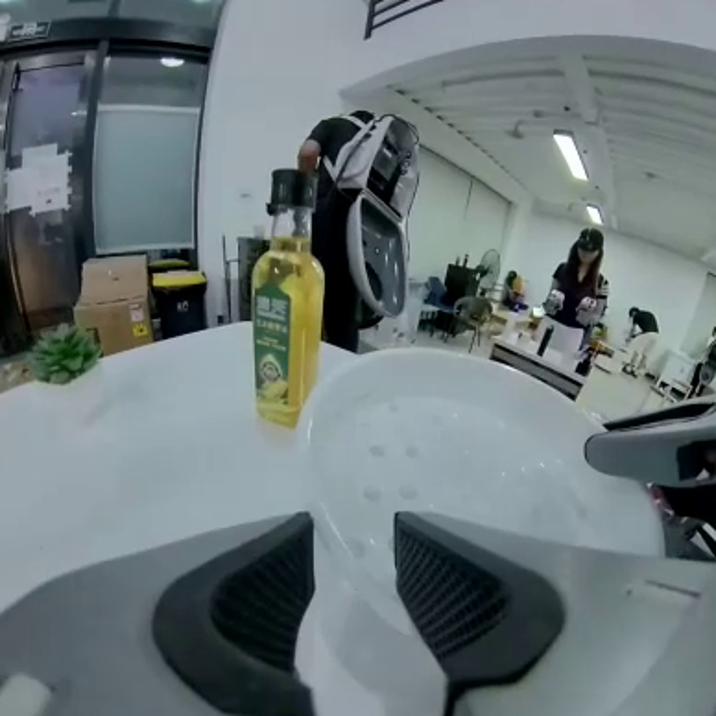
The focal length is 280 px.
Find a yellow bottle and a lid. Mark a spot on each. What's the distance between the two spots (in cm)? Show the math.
Yellow bottle: at (286, 277), depth ≈ 19.1 cm
Lid: at (294, 189), depth ≈ 16.9 cm
Difference in the image plane ≈ 5.9 cm
Depth difference = 19.1 − 16.9 = 2.2 cm
Straight-line distance = √(difference in the image plane² + depth difference²) = √(5.9² + 2.2²) = 6.3 cm
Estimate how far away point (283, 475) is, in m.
0.20
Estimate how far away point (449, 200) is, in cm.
353.7
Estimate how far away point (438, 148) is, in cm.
293.0
